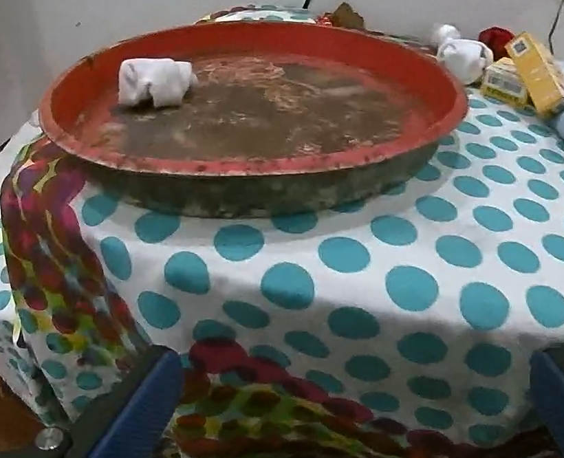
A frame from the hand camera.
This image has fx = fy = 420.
Query: Compute the depth of the spot at pixel x=179, y=434 in camera coordinates. Give it in centimeters.
Result: 28.0 centimetres.
Query: The white sock roll @ x=155, y=82 vs the spot at pixel x=502, y=189: how much deeper into the scene is the first, in centimeters?
Result: Just about 6.2 centimetres.
Query: The round red tray @ x=252, y=105 is how far from the camera, in centimeters?
Result: 33.8 centimetres.
